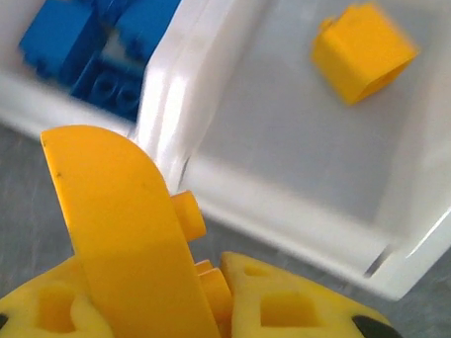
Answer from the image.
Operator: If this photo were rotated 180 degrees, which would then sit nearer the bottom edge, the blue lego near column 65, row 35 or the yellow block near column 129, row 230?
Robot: the blue lego
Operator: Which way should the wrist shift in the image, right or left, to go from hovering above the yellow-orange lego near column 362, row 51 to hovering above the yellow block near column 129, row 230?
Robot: left
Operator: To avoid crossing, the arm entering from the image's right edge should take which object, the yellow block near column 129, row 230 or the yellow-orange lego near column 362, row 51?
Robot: the yellow-orange lego
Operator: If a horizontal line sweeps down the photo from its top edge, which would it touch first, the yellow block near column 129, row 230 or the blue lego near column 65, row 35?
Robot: the blue lego
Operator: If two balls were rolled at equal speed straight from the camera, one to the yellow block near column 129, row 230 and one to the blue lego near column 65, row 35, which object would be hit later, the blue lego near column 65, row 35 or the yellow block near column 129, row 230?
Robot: the blue lego
